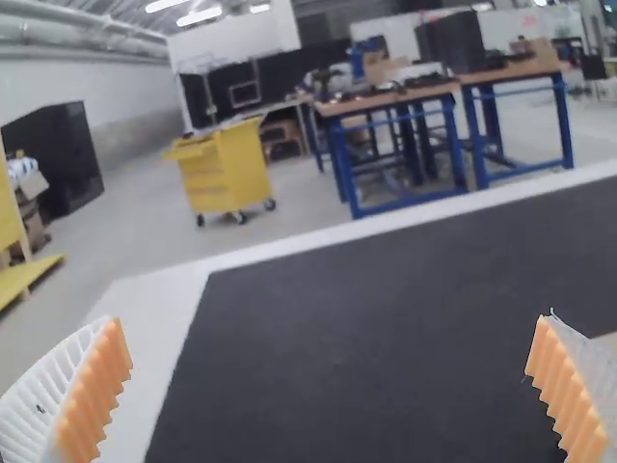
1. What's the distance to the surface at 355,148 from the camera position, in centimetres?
The distance from the camera to the surface at 355,148 is 527.5 cm.
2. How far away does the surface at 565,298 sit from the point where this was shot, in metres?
The distance from the camera to the surface at 565,298 is 0.594 m.
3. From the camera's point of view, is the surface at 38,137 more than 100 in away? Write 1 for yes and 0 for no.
1
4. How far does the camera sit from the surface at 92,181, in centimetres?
The surface at 92,181 appears at a camera distance of 700.9 cm.
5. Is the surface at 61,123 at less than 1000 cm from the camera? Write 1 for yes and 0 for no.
1
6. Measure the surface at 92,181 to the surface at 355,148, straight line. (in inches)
Going straight from the surface at 92,181 to the surface at 355,148 covers 162.1 in.
